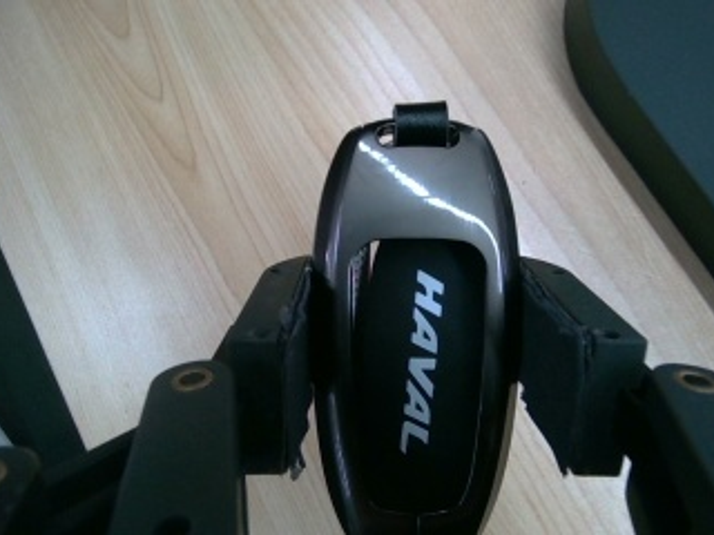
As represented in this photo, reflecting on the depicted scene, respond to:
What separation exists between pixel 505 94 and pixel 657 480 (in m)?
0.19

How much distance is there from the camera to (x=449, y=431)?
83 millimetres

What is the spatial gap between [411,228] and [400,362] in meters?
0.02

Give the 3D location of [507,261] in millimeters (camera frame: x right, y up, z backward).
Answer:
(25, 1, -80)

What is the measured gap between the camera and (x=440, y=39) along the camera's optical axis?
220mm

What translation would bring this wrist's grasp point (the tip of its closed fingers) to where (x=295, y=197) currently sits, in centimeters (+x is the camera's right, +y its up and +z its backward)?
(-4.0, 3.8, -10.6)

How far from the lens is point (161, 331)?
0.714ft

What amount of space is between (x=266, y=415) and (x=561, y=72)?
20.6 centimetres

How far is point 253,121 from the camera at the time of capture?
0.740 feet

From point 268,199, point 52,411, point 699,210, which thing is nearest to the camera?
point 699,210

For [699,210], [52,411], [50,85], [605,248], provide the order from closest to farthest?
[699,210] → [605,248] → [50,85] → [52,411]

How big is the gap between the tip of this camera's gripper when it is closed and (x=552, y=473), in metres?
0.13

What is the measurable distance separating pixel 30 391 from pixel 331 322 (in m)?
0.26

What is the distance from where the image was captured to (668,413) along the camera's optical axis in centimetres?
5.6

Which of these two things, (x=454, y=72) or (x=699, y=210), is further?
(x=454, y=72)

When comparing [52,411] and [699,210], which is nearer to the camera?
[699,210]

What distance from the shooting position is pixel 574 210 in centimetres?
20.2

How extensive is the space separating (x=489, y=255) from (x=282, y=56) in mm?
187

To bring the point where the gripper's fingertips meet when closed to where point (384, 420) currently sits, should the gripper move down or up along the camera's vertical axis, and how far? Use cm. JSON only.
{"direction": "down", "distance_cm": 2.0}

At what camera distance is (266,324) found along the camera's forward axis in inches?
2.77

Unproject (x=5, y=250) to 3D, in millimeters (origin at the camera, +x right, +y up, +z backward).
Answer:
(-166, 8, -232)

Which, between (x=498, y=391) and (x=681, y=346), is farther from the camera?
(x=681, y=346)

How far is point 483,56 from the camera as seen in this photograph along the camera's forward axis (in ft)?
0.71

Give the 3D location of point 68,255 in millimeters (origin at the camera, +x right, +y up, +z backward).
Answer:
(-134, 6, -228)

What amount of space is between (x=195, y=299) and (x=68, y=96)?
4.80 inches

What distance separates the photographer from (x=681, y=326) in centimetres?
19.0

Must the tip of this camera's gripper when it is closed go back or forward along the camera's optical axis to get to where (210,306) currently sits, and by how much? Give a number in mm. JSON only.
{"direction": "forward", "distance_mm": 104}
